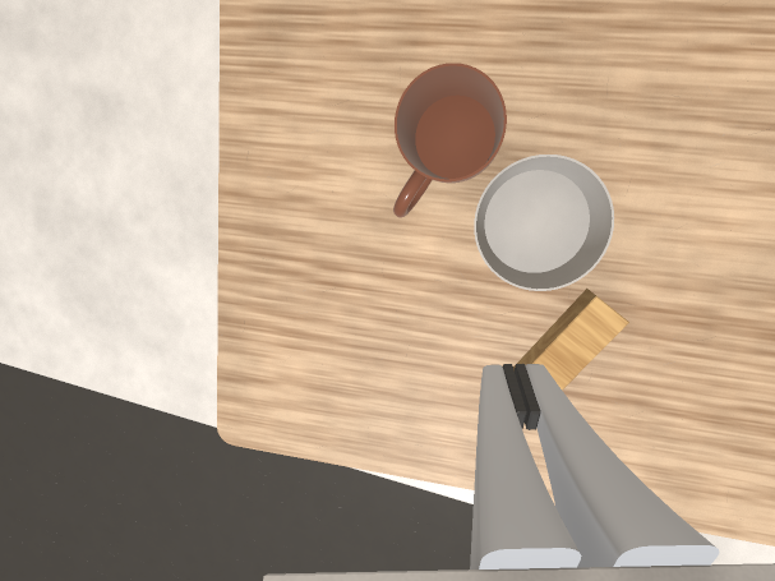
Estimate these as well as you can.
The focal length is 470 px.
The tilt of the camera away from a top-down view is 15 degrees.
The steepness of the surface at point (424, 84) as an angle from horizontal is 89 degrees.
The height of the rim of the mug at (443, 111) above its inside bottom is 3 inches.
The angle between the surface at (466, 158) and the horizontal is 0 degrees.
